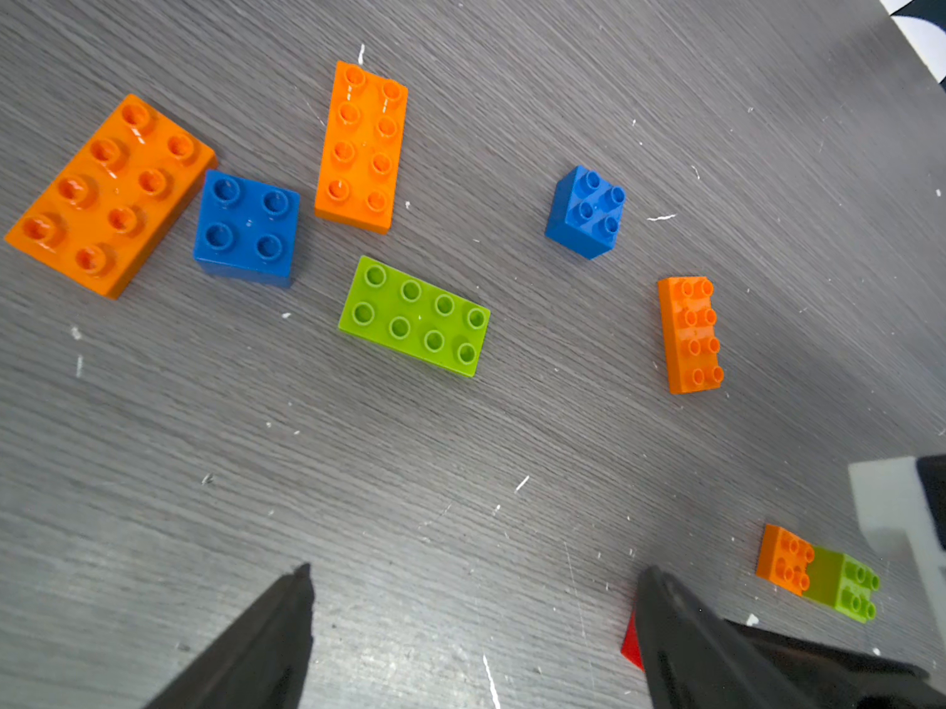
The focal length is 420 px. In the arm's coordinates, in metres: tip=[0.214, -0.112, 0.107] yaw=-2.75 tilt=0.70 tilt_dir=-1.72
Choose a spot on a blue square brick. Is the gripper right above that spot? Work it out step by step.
Blue square brick: pixel (247, 227)
Spot straight below the gripper: (379, 513)
Error right in the image: about -0.054 m
Error up in the image: about 0.102 m
Image right, in the arm's axes = (cos(yaw), sin(yaw)) = (cos(-2.75), sin(-2.75)) = (-0.924, -0.382)
Image up, in the arm's axes = (-sin(yaw), cos(yaw)) = (0.382, -0.924)
Move = error right * image right + error up * image up = -0.054 * (-0.924, -0.382) + 0.102 * (0.382, -0.924) = (0.089, -0.074) m
New position = tip + move = (0.214, -0.112) + (0.089, -0.074) = (0.303, -0.186) m
Distance to move = sqrt(0.089^2 + (-0.074)^2) = 0.116 m
Lined up (within 0.02 m)? 0.116 >= 0.02, so no
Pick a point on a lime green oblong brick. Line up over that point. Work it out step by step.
Lime green oblong brick: pixel (415, 315)
Spot straight below the gripper: (379, 513)
Error right in the image: about 0.011 m
Error up in the image: about 0.080 m
Image right, in the arm's axes = (cos(yaw), sin(yaw)) = (cos(-2.75), sin(-2.75)) = (-0.924, -0.382)
Image up, in the arm's axes = (-sin(yaw), cos(yaw)) = (0.382, -0.924)
Move = error right * image right + error up * image up = 0.011 * (-0.924, -0.382) + 0.080 * (0.382, -0.924) = (0.020, -0.078) m
New position = tip + move = (0.214, -0.112) + (0.020, -0.078) = (0.234, -0.190) m
Distance to move = sqrt(0.020^2 + (-0.078)^2) = 0.081 m
Lined up before the move (within 0.02 m)? 0.081 >= 0.02, so no
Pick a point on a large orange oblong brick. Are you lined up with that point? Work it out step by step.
Large orange oblong brick: pixel (109, 195)
Spot straight below the gripper: (379, 513)
Error right in the image: about -0.098 m
Error up in the image: about 0.111 m
Image right, in the arm's axes = (cos(yaw), sin(yaw)) = (cos(-2.75), sin(-2.75)) = (-0.924, -0.382)
Image up, in the arm's axes = (-sin(yaw), cos(yaw)) = (0.382, -0.924)
Move = error right * image right + error up * image up = -0.098 * (-0.924, -0.382) + 0.111 * (0.382, -0.924) = (0.133, -0.065) m
New position = tip + move = (0.214, -0.112) + (0.133, -0.065) = (0.347, -0.177) m
Distance to move = sqrt(0.133^2 + (-0.065)^2) = 0.148 m
Lined up (within 0.02 m)? 0.148 >= 0.02, so no
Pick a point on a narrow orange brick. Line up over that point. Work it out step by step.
Narrow orange brick: pixel (691, 336)
Spot straight below the gripper: (379, 513)
Error right in the image: about 0.178 m
Error up in the image: about 0.082 m
Image right, in the arm's axes = (cos(yaw), sin(yaw)) = (cos(-2.75), sin(-2.75)) = (-0.924, -0.382)
Image up, in the arm's axes = (-sin(yaw), cos(yaw)) = (0.382, -0.924)
Move = error right * image right + error up * image up = 0.178 * (-0.924, -0.382) + 0.082 * (0.382, -0.924) = (-0.133, -0.144) m
New position = tip + move = (0.214, -0.112) + (-0.133, -0.144) = (0.081, -0.256) m
Distance to move = sqrt((-0.133)^2 + (-0.144)^2) = 0.196 m
Lined up before the move (within 0.02 m)? 0.196 >= 0.02, so no
